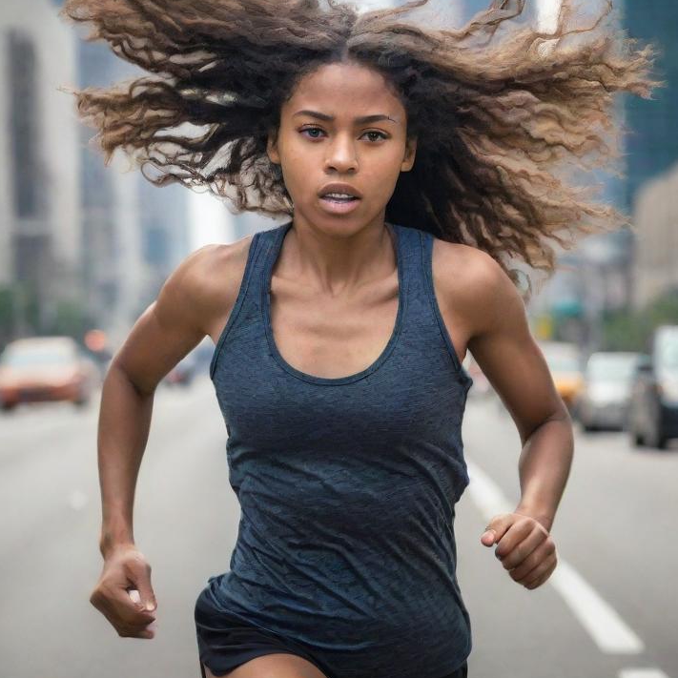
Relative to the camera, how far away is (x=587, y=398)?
31.4 metres

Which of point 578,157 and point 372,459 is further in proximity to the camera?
point 578,157

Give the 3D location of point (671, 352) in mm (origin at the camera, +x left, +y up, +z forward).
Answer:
(-4376, -175, 23821)

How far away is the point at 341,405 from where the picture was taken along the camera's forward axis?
297 cm

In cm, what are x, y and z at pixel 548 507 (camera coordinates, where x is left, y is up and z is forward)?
(-37, -30, 317)

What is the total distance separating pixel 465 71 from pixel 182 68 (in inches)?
22.5

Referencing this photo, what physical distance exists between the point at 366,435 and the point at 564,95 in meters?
1.06

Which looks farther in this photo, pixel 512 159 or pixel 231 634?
pixel 512 159

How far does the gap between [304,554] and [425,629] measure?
25cm

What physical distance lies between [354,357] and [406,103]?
0.55 m

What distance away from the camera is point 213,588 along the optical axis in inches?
128

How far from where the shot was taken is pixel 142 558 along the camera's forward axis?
3.26 m

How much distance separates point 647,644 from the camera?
7886 mm

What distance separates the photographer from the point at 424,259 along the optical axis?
10.5 feet

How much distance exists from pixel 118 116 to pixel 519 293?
3.17ft

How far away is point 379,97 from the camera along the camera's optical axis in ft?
10.6

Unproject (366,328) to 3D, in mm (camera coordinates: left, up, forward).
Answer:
(-47, 18, 3089)

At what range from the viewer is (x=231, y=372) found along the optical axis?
306cm

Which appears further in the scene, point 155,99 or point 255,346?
point 155,99

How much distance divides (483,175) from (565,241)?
0.95ft

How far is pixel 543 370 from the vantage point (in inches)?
130
